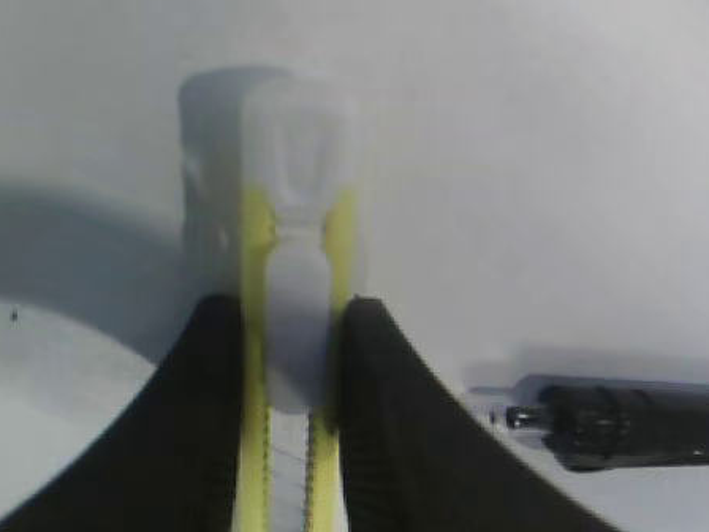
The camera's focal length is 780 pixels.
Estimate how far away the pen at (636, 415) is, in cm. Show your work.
Real size ≈ 1.4 cm
Edges: (636, 388), (636, 466)
Apparent size = 466 − 388 = 78 px
Distance = focal length × real size ÷ apparent size = 780 × 1.4 ÷ 78 = 14.0 cm
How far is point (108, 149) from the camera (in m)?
0.105
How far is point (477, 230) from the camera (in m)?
0.123
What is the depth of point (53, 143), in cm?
10.3
